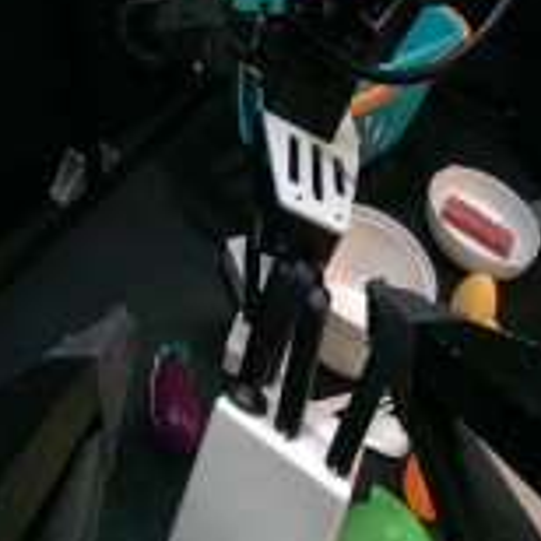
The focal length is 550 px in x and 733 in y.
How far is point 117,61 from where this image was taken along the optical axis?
494mm

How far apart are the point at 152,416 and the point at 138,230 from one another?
0.159m

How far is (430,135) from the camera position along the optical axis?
66.0cm

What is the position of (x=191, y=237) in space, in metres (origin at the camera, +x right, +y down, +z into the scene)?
(-0.072, -0.023, 0.497)

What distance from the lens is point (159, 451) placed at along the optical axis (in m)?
0.379

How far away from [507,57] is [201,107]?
1.522ft

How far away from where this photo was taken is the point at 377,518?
0.367 meters

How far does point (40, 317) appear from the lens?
0.418 meters

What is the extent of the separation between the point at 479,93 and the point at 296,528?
0.602m

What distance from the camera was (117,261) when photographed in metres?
0.464

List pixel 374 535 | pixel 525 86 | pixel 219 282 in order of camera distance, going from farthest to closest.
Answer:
pixel 525 86, pixel 219 282, pixel 374 535

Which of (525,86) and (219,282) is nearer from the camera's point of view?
(219,282)

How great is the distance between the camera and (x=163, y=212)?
507 millimetres

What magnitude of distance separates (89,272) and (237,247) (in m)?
0.124

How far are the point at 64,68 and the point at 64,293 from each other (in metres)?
0.138

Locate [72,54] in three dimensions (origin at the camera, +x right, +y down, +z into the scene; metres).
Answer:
(-0.164, -0.134, 0.439)

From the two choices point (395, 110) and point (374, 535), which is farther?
point (395, 110)

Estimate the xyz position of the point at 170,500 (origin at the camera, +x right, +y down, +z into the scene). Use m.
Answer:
(-0.066, 0.113, 0.363)

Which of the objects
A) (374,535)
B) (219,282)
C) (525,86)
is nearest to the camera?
(374,535)

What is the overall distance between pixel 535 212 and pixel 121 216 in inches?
16.52

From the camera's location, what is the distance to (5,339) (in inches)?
15.82

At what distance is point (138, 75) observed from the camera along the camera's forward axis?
1.741ft
